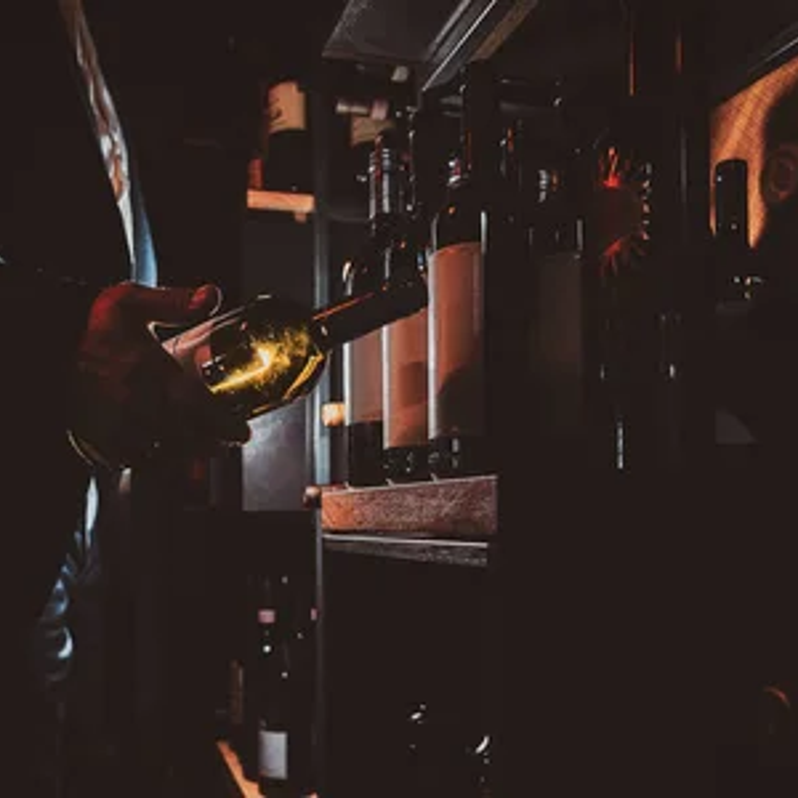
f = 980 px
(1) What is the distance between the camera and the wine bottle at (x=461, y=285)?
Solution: 723 millimeters, roughly.
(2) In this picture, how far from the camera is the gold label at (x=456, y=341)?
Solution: Its depth is about 711 millimeters.
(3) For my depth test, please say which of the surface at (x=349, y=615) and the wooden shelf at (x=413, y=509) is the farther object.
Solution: The surface at (x=349, y=615) is deeper.
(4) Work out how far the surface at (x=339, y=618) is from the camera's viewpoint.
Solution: Its depth is about 991 millimeters.
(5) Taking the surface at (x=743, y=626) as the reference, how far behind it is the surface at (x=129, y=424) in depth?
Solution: It's 343 millimeters deeper.
